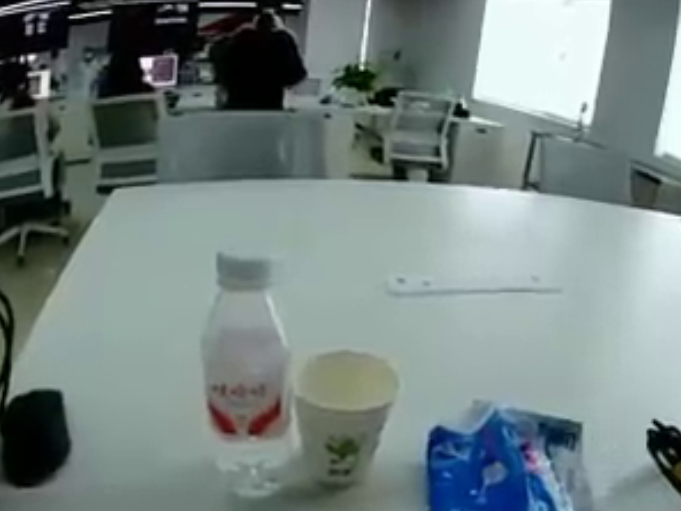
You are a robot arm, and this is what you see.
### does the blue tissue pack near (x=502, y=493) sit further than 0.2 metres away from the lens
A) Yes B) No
A

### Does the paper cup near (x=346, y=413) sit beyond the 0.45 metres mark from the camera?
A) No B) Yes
A

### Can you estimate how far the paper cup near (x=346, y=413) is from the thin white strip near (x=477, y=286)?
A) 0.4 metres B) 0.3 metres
A

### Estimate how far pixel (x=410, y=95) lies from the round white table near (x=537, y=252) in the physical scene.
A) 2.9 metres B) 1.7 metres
A

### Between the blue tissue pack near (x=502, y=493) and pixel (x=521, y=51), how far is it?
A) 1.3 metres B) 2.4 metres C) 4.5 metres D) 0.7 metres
C

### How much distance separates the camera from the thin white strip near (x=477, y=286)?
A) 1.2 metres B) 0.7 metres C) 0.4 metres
B

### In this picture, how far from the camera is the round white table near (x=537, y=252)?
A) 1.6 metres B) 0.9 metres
B

